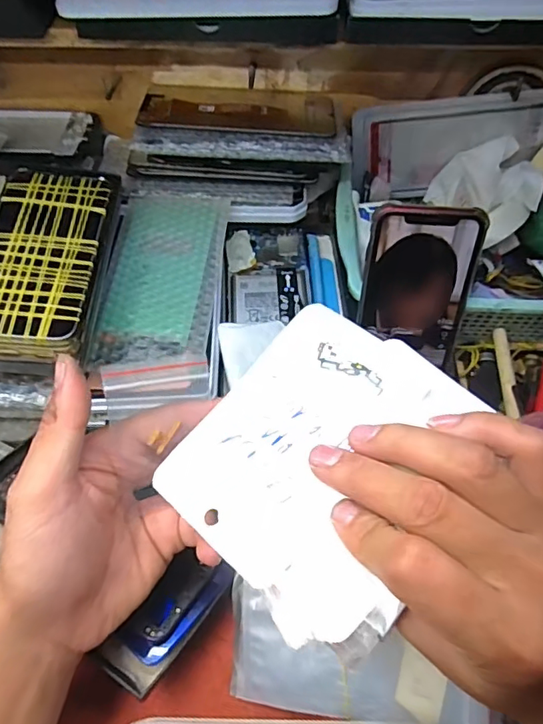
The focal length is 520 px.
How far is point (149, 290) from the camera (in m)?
0.392
